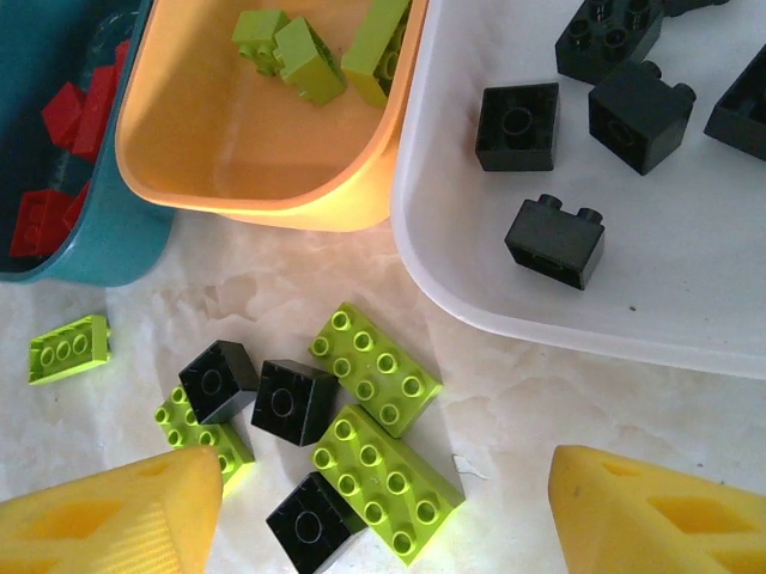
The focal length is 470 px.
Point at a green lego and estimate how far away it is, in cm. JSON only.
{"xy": [395, 389], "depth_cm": 21.2}
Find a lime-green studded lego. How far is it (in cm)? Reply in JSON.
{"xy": [381, 477], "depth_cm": 19.7}
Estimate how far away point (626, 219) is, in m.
0.195
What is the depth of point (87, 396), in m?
0.306
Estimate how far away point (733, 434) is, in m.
0.168
